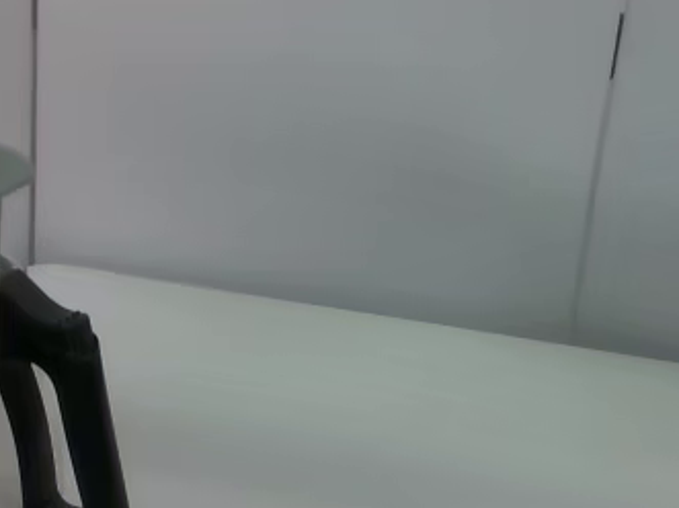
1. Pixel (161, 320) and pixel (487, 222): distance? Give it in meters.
Straight line: 0.23 meters.
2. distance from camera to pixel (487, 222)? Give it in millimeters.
Roughly 845 millimeters from the viewpoint.
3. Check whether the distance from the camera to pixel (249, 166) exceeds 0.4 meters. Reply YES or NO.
YES
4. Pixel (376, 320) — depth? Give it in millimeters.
Close to 845 millimeters.
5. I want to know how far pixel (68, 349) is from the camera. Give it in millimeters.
Its depth is about 458 millimeters.
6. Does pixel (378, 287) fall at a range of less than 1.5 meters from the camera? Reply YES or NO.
YES
